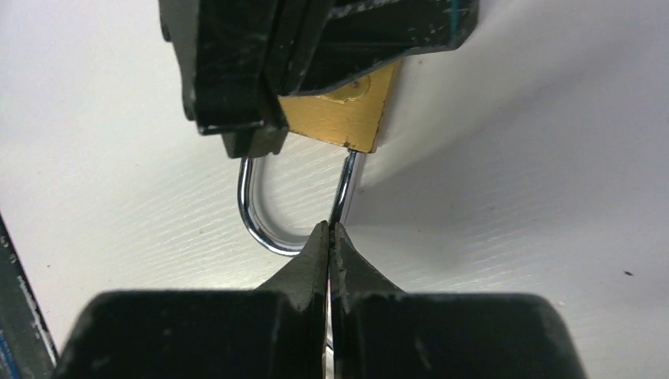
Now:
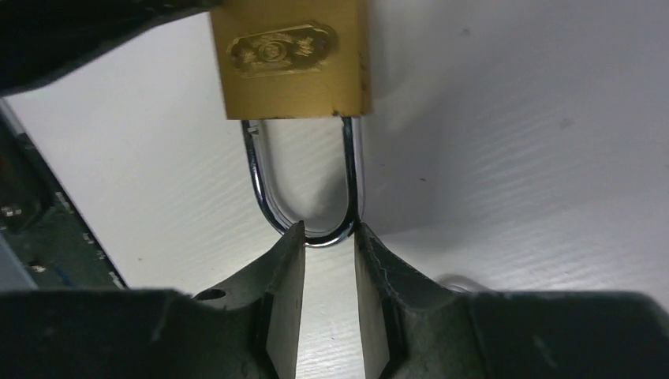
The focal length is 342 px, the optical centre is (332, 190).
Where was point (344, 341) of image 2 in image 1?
hidden
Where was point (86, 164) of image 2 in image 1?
[15, 173]
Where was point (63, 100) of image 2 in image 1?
[6, 116]
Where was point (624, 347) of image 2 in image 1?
on the gripper
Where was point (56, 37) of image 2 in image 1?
moved
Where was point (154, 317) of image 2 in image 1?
on the gripper
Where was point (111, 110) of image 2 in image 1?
[46, 131]
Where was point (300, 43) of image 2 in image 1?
moved
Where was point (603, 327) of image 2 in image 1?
on the gripper
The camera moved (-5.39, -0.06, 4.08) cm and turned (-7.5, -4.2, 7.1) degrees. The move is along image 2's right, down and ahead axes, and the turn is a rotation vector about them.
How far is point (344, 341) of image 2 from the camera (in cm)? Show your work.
Same point in image 1: hidden, so can't triangulate
Depth ~ 17.9 cm
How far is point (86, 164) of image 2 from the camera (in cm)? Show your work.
Same point in image 1: (15, 173)
Lens distortion: small
Without the rotation = (15, 173) rotated by (7.5, 4.2, -7.1) degrees = (54, 166)
Shift in x = 54 - 86 = -32 px
Pixels from centre = 54 - 332 = -278 px
Depth = (focal length * move right - pixels from centre * move ahead) / shift = (342 * (-5.39) - (-278) * 4.08) / (-32) = (-1843.38 - (-1134.24)) / (-32) = -709.14 / (-32) = 22.2 cm
